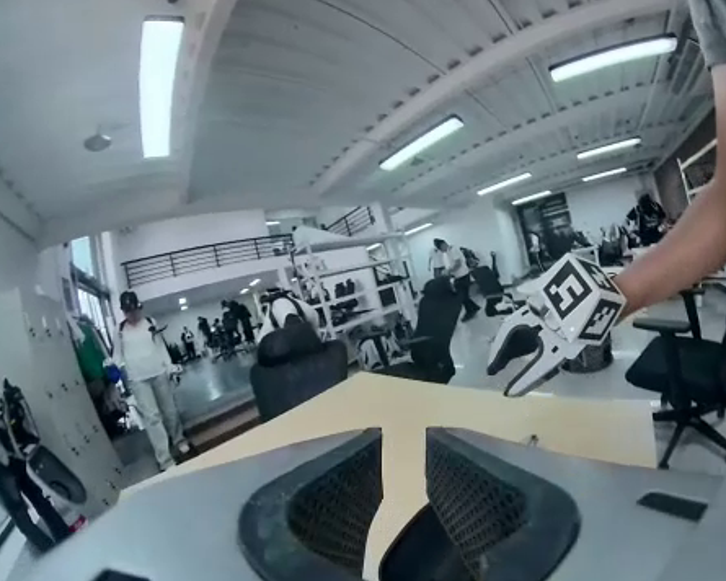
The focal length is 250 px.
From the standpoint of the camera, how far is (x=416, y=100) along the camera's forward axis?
2.12 metres

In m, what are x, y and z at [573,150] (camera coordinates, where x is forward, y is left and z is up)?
(3.468, -3.988, 2.876)

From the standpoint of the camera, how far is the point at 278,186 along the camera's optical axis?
3497 millimetres

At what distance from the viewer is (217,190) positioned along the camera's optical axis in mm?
3002

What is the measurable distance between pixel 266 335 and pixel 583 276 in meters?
1.23

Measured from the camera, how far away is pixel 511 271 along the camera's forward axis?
419.6 cm

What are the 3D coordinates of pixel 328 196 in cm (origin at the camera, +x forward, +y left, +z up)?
(400.6, 58.5, 155.2)

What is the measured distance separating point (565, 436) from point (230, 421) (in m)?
2.91

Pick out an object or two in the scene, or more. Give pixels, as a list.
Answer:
- case (424, 567)

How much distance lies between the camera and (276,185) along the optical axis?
343.4cm

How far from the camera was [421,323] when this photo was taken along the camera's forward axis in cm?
187.5

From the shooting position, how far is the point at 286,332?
3.881 ft

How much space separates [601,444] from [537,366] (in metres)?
0.27

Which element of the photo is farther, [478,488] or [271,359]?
[271,359]

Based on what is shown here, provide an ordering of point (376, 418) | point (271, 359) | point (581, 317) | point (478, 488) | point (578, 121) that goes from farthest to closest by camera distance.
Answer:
point (578, 121) > point (271, 359) > point (376, 418) > point (581, 317) > point (478, 488)

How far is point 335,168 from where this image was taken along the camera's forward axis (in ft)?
10.67

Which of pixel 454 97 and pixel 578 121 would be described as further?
pixel 578 121

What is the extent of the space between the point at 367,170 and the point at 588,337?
3.76 meters
